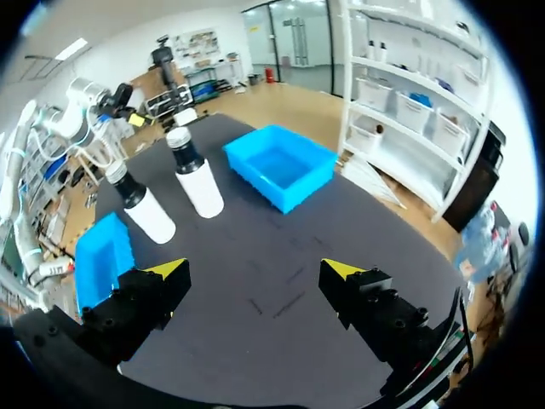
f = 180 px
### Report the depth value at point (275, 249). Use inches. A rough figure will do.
Roughly 13 inches from the viewpoint.

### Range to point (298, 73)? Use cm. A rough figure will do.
Close to 320 centimeters.

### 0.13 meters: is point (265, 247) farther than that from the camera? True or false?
True.

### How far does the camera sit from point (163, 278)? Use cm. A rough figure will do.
7 centimeters or so.

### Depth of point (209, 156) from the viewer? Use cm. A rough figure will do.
The depth is 55 centimeters.

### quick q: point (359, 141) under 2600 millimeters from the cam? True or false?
True.

